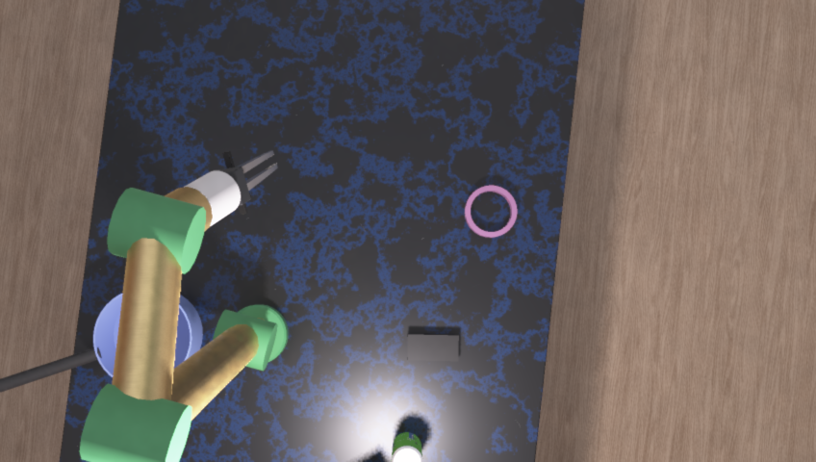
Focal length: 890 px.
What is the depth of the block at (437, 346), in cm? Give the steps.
True size ≈ 9.2 cm
Endpoints: (407, 346), (458, 346)
Size in pixels = 458 - 407 = 51 px
Depth = focal length * true size / size in pixels = 890 * 9.2 / 51 = 160.5 cm
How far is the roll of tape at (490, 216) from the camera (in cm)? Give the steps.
True size ≈ 9.5 cm
Endpoints: (490, 186), (490, 237)
Size in pixels = 237 - 186 = 51 px
Depth = focal length * true size / size in pixels = 890 * 9.5 / 51 = 165.8 cm
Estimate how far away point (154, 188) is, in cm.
164.5
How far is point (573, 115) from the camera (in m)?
2.288
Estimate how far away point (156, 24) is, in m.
1.658
